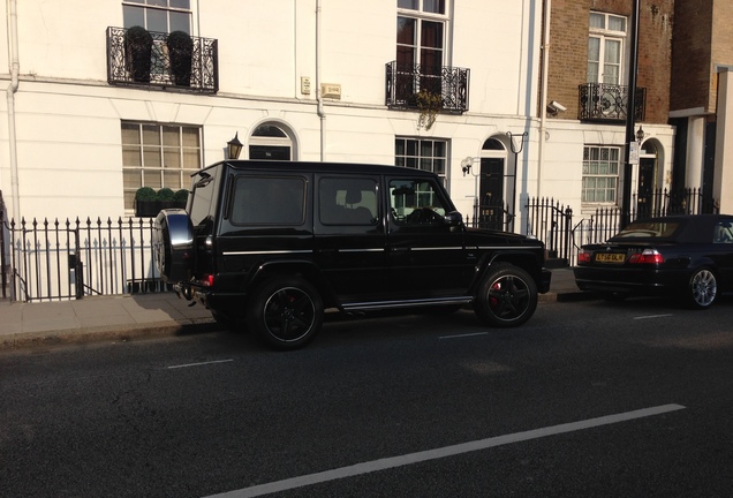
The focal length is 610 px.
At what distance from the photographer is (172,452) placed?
422cm

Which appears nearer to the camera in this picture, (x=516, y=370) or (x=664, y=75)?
(x=516, y=370)

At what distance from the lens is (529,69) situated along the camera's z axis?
52.0 ft

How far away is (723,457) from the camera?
4.05 metres

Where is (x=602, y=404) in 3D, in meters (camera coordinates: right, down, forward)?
(1.96, 1.29, 5.11)

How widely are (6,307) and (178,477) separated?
7519 millimetres

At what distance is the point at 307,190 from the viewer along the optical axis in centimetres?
730

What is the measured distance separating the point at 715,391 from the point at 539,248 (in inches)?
135

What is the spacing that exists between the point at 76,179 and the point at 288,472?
959 cm

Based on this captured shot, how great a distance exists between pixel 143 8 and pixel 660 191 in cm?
1455

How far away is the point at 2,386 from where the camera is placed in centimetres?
589

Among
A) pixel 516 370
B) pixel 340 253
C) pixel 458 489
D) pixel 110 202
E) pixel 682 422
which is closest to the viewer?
pixel 458 489

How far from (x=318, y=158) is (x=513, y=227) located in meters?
5.42

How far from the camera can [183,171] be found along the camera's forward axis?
12.8 m

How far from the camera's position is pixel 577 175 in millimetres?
16688

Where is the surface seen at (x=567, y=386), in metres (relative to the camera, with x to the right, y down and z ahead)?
(1.84, 1.26, 5.63)

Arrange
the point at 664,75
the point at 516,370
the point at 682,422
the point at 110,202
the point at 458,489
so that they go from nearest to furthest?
1. the point at 458,489
2. the point at 682,422
3. the point at 516,370
4. the point at 110,202
5. the point at 664,75

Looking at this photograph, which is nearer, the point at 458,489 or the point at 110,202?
the point at 458,489

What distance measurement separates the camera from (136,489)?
12.0 feet

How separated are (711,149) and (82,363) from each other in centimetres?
1755

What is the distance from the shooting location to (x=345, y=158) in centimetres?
1401

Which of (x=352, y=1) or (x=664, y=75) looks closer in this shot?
(x=352, y=1)

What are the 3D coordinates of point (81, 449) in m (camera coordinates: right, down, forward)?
(-1.99, 1.40, 4.29)
